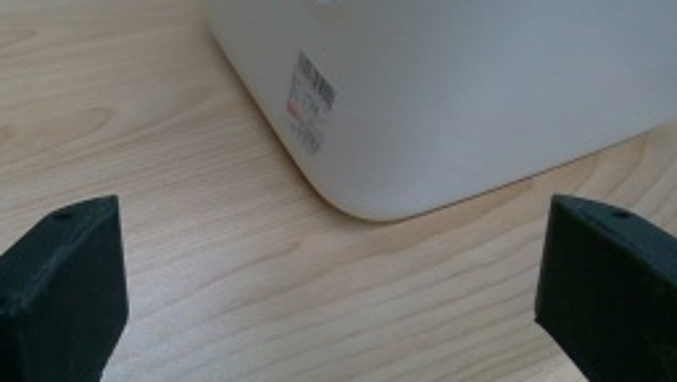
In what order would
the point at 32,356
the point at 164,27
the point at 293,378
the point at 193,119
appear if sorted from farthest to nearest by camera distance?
the point at 164,27
the point at 193,119
the point at 293,378
the point at 32,356

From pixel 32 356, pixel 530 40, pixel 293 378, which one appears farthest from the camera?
pixel 293 378

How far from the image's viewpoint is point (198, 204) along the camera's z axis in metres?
0.231

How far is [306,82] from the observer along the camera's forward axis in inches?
8.30

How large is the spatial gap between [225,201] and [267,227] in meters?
0.021

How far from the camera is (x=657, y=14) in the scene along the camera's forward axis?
19.7 centimetres

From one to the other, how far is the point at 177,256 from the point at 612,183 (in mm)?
224

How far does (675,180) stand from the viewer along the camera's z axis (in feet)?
1.066

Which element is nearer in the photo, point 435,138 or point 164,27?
point 435,138

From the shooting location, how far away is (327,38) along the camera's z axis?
0.190 m

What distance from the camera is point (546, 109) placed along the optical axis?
0.718 ft

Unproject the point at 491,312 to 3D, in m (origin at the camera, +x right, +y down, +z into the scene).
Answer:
(0.061, 0.049, 0.238)

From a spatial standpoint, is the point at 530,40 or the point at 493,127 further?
the point at 493,127

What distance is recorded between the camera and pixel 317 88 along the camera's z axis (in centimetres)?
20.6

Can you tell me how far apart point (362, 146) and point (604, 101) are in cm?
10.9

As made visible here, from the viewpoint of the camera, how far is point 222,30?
0.266 metres

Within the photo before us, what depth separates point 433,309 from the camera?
0.758 feet

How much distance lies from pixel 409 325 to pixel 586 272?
5.44 inches

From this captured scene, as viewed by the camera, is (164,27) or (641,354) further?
(164,27)

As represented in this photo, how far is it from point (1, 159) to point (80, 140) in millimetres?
32

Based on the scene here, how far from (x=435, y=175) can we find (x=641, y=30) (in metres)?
0.082

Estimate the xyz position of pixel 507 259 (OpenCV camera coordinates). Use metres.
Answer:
(0.072, 0.030, 0.257)

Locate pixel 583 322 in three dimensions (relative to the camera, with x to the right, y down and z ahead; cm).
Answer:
(3.7, 2.0, 9.2)
